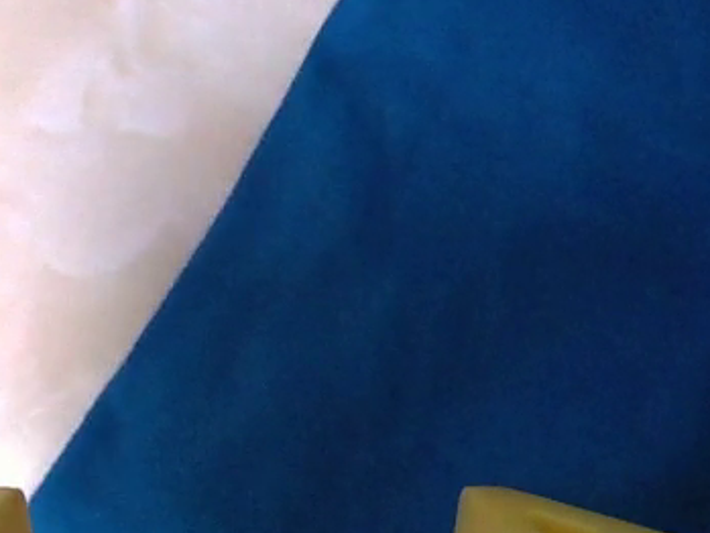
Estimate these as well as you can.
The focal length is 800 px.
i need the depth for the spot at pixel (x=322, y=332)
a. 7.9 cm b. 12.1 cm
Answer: b
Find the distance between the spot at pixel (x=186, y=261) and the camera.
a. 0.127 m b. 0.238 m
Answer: a
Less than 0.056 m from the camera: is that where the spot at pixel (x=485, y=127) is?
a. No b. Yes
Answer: a
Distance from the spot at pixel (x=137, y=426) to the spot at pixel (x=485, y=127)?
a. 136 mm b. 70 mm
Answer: b
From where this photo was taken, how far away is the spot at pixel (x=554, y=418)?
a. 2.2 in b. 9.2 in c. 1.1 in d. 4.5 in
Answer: d
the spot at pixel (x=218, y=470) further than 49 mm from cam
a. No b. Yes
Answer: b
